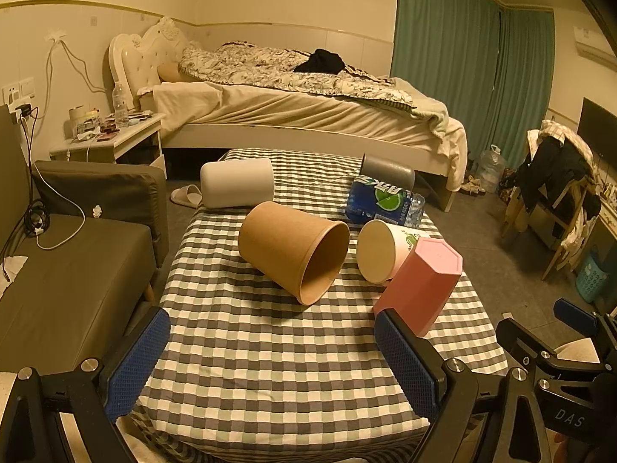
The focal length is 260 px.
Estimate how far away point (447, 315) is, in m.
0.249
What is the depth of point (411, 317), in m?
0.202
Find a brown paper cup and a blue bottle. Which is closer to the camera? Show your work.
Brown paper cup: at (294, 249), depth ~ 22.1 cm
Blue bottle: at (384, 203), depth ~ 33.3 cm
Compare the depths: 22.1 < 33.3
Closer to the camera: brown paper cup
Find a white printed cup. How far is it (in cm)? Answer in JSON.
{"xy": [384, 249], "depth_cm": 26.3}
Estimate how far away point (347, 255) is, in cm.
32.3
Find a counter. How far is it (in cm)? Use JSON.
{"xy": [282, 354], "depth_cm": 21.4}
